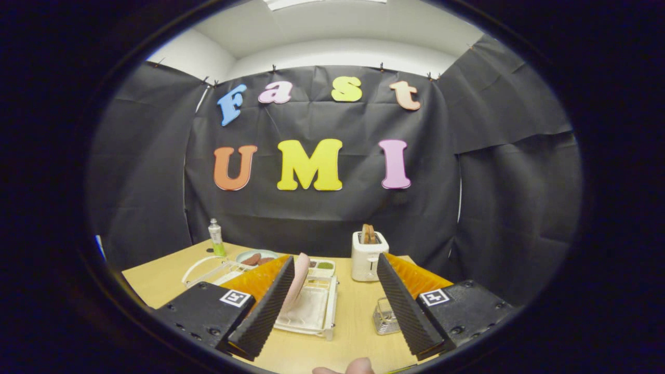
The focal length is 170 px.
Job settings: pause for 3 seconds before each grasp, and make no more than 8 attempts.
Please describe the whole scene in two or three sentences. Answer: A light wooden table stands in front of a black cloth backdrop with large colourful letters on it. On the table are a white toaster with bread in it, a small bottle and some white trays or racks. The two jaws of a gripper reach in from the bottom of the view.
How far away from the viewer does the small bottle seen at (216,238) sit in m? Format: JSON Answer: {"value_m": 0.569}
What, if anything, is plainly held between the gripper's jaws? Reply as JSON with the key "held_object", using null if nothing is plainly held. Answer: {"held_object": null}
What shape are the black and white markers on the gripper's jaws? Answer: Square
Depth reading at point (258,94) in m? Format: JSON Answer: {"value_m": 0.849}
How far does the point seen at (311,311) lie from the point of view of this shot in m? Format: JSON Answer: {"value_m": 0.323}
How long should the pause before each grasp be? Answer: 3 seconds
